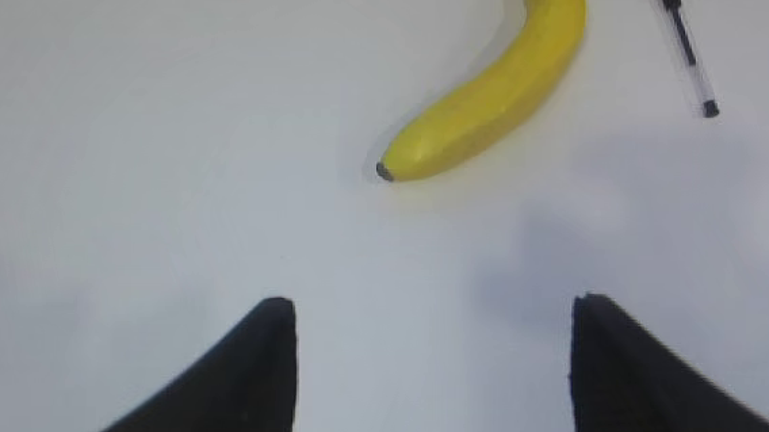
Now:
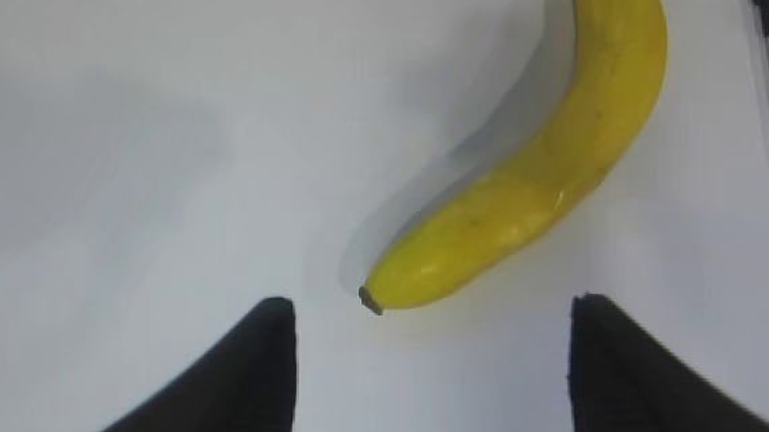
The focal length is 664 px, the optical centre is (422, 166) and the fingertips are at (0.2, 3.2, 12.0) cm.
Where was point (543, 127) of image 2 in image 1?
[502, 52]
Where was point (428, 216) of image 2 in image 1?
[424, 113]
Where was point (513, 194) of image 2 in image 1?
[488, 94]
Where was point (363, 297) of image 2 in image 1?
[379, 170]
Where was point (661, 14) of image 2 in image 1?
out of view
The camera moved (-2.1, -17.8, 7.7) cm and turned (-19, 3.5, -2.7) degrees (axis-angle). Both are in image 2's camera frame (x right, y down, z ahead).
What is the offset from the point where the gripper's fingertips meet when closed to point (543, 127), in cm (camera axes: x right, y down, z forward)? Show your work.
Match in image 1: (502, 52)
Lens distortion: small
Without the rotation = (502, 52) rotated by (19, -3.5, 2.7) degrees = (479, -193)
Parallax in y = -193 − 127 = -320 px
Pixels from centre = -193 − 166 = -359 px
Depth = (focal length × move down − pixels from centre × move ahead) / parallax = (664 × (-17.8) − (-359) × 7.7) / (-320) = (-11819.2 − (-2764.3)) / (-320) = -9054.9 / (-320) = 28.3 cm
Right of the camera = (x − centre x) × depth / focal length = (543 − 422) × 28.3 / 664 = 5.2 cm
Down from the camera = (y − centre y) × depth / focal length = (127 − 166) × 28.3 / 664 = -1.7 cm
From the fingertips = (right, down, depth) − fingertips = (5.2, -1.7, 28.3) − (0.2, 3.2, 12.0) = (5.0, -4.9, 16.3) cm
Is that point where the fingertips would close? no
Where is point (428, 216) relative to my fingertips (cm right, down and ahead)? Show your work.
Match in image 1: (424, 113)
Lens distortion: small
Without the rotation = (424, 113) rotated by (19, -3.5, 2.7) degrees = (390, -125)
Parallax in y = -125 − 216 = -341 px
Pixels from centre = -125 − 166 = -291 px
Depth = (focal length × move down − pixels from centre × move ahead) / parallax = (664 × (-17.8) − (-291) × 7.7) / (-341) = (-11819.2 − (-2240.7)) / (-341) = -9578.5 / (-341) = 28.1 cm
Right of the camera = (x − centre x) × depth / focal length = (428 − 422) × 28.1 / 664 = 0.3 cm
Down from the camera = (y − centre y) × depth / focal length = (216 − 166) × 28.1 / 664 = 2.1 cm
From the fingertips = (right, down, depth) − fingertips = (0.3, 2.1, 28.1) − (0.2, 3.2, 12.0) = (0.1, -1.1, 16.1) cm
Is that point where the fingertips would close? no
